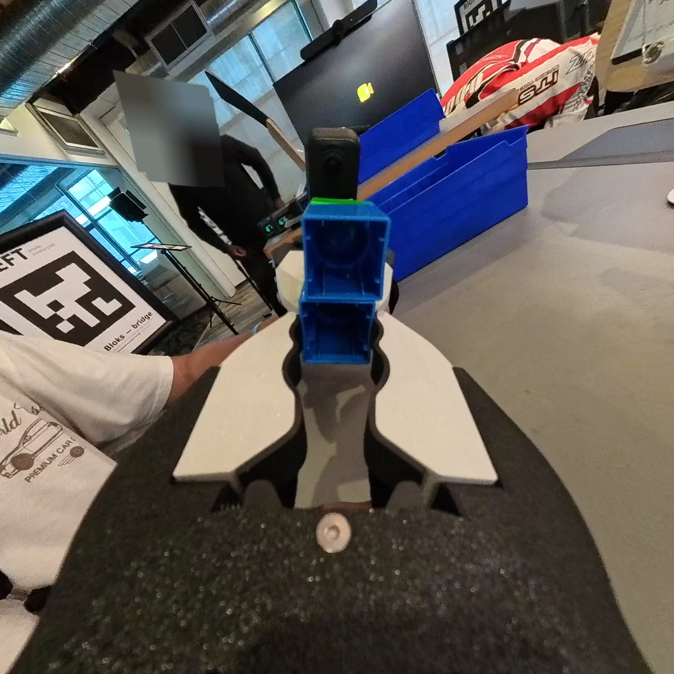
<question>The spot at pixel 463,117 is how far from the camera?</question>
<answer>29.5 inches.</answer>
<question>Determine whether the spot at pixel 521,456 is positioned farther from the camera than the spot at pixel 616,279. Return a boolean.</question>
<answer>False</answer>
<question>Which has more distance from the camera: the spot at pixel 554,343 or the spot at pixel 290,279?</question>
<answer>The spot at pixel 554,343.</answer>
